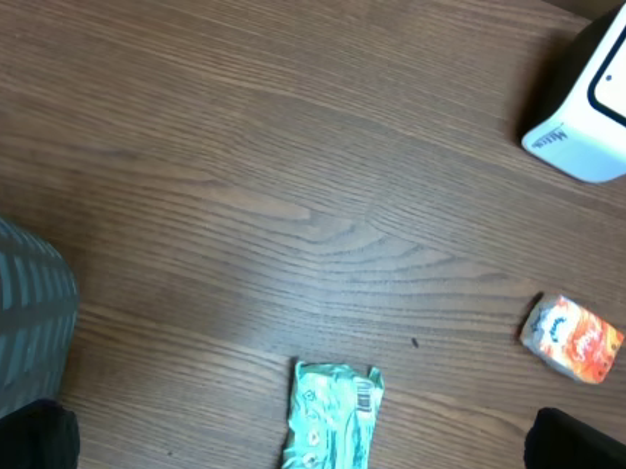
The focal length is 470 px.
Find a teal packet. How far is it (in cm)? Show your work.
Pixel: (334, 394)
Edge pixels: (288, 439), (369, 449)
Apparent size = √((369 - 288)² + (449 - 439)²) = 82 px
Real size ≈ 6.4 cm
Distance from the camera = focal length · real size / apparent size = 470 · 6.4 / 82 = 36.7 cm
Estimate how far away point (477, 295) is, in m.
0.418
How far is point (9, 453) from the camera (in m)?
0.077
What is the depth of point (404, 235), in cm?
40.9
